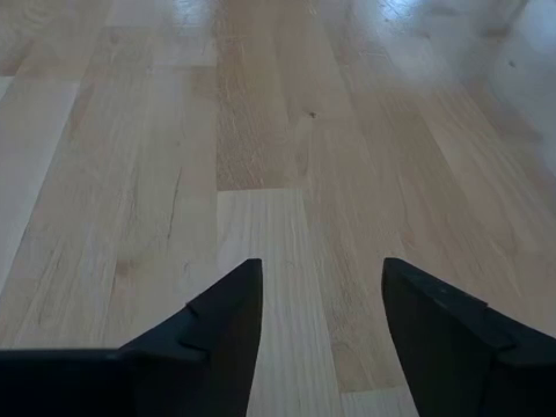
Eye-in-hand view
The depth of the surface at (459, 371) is sixty-seven millimetres.
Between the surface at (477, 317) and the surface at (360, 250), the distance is one hundred six millimetres.
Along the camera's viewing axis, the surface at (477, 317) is sixty-nine millimetres out.
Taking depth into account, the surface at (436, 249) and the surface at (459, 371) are one hundred twenty millimetres apart.
